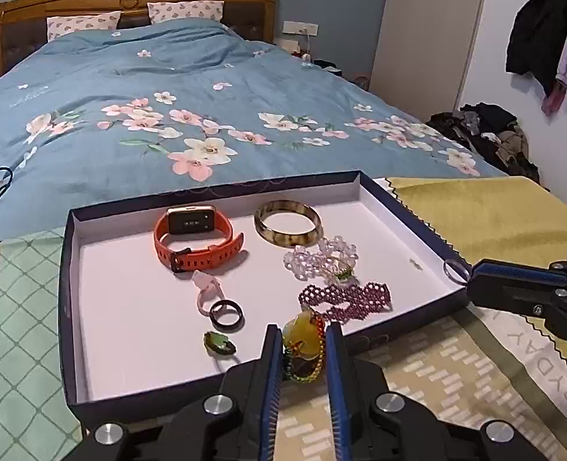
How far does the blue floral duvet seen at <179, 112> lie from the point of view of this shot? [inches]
30.9 in or so.
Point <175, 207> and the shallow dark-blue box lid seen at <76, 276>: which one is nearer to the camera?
It looks like the shallow dark-blue box lid seen at <76, 276> is nearer.
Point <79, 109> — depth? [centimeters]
Depth: 69.1 cm.
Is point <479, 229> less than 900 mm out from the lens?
Yes
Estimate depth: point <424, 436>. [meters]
0.064 m.
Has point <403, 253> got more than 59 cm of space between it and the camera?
No
